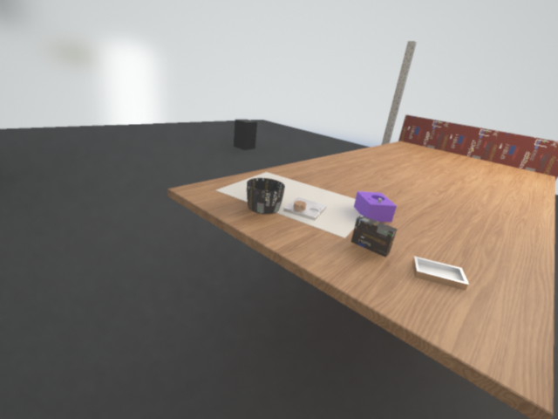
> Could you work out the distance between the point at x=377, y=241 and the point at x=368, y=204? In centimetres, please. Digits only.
18.6
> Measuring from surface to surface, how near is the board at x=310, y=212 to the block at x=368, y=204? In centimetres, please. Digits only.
10.1
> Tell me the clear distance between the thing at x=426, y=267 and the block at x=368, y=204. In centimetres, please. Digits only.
20.8
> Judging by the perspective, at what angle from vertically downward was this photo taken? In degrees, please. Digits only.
66
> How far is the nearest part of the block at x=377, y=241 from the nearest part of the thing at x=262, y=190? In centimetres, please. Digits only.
22.1
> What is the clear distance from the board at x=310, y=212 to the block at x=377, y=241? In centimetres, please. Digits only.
12.6
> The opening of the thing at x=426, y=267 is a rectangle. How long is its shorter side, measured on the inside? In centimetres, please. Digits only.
5.3
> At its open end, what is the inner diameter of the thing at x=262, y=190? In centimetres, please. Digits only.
10.7
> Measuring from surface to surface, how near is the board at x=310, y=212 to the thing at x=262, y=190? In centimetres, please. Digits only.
1.1
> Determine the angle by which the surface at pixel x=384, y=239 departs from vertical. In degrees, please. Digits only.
1
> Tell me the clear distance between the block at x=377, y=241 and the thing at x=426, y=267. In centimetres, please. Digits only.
5.4
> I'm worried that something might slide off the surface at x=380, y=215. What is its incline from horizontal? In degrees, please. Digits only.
90
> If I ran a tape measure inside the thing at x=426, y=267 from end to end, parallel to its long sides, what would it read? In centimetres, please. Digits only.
9.2
